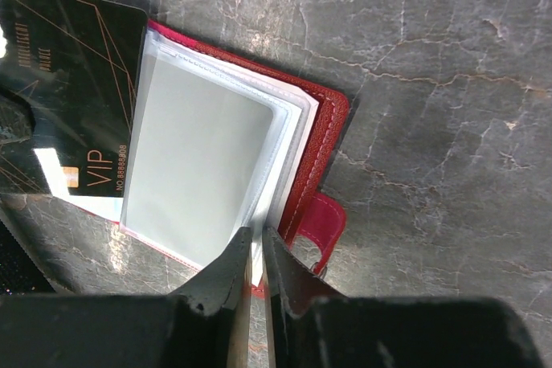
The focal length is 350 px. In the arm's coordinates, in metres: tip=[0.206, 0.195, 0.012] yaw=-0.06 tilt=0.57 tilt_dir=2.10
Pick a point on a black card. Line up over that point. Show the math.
Black card: pixel (62, 51)
Going straight down, the gripper lands at: (262, 226)
Error right in the image ≈ -0.067 m
Error up in the image ≈ 0.074 m
Image right, in the arm's axes = (cos(yaw), sin(yaw)) = (cos(-0.06), sin(-0.06)) = (0.998, -0.060)
Image up, in the arm's axes = (-sin(yaw), cos(yaw)) = (0.060, 0.998)
Move = error right × image right + error up × image up = -0.067 × (0.998, -0.060) + 0.074 × (0.060, 0.998) = (-0.062, 0.078) m
Target = tip + move = (0.206, 0.195) + (-0.062, 0.078) = (0.144, 0.273) m
Distance to move = √((-0.062)² + 0.078²) = 0.100 m
Lined up already (within 0.02 m)? 0.100 ≥ 0.02, so no
